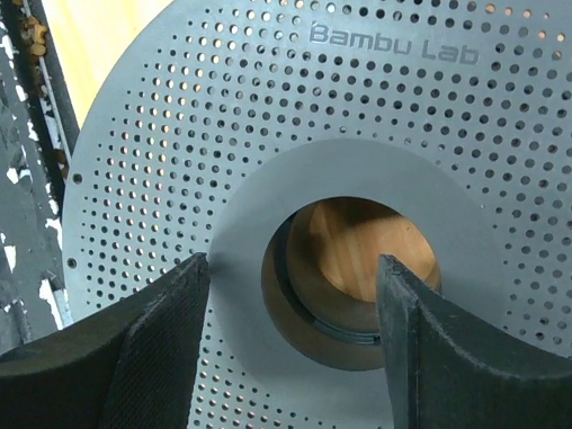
tool tip to the dark grey perforated spool near (561, 191): 78 mm
